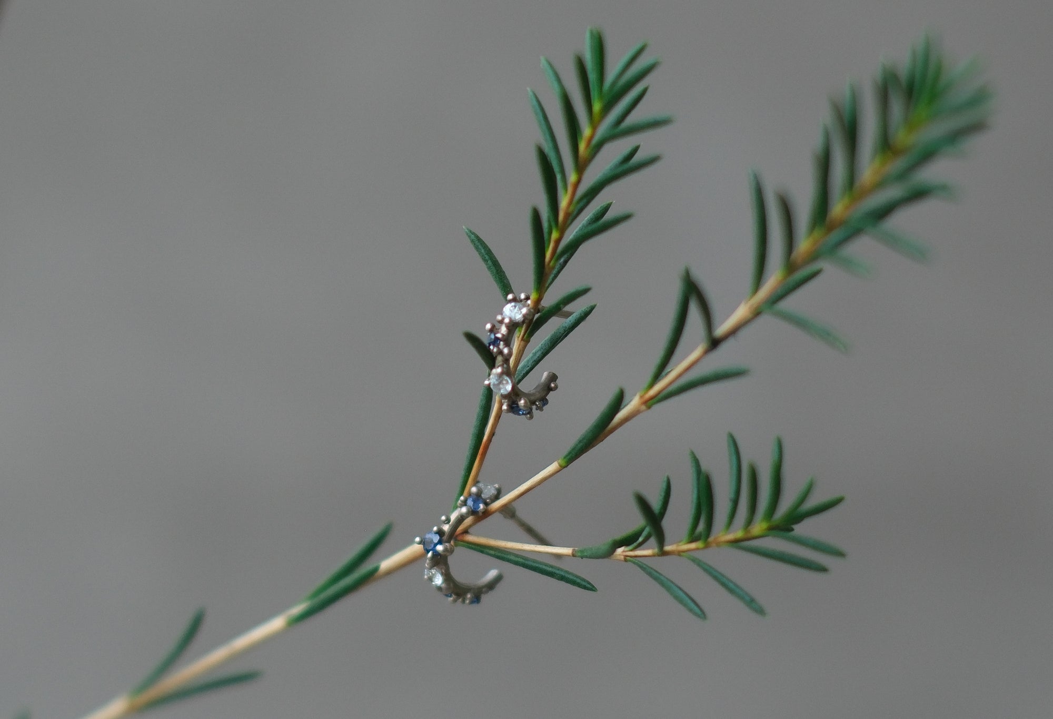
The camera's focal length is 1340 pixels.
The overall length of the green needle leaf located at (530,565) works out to 1.4 centimetres.
